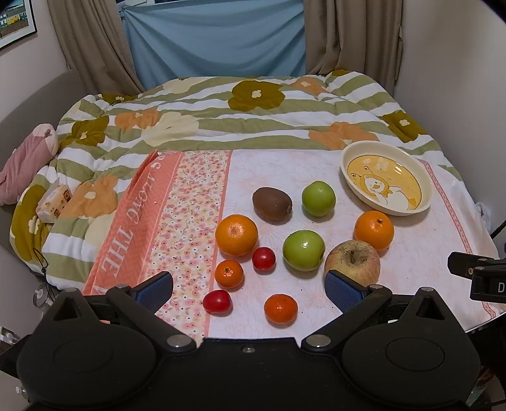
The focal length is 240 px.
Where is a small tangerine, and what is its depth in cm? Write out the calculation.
Position in the image: (280, 309)
Edge pixels: (263, 310), (298, 310)
Size in pixels = 298 − 263 = 35 px
Real size ≈ 4.0 cm
Depth = focal length × real size / size in pixels = 240 × 4.0 / 35 = 27.4 cm
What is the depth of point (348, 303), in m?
0.11
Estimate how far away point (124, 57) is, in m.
1.07
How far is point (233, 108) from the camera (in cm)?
94.7
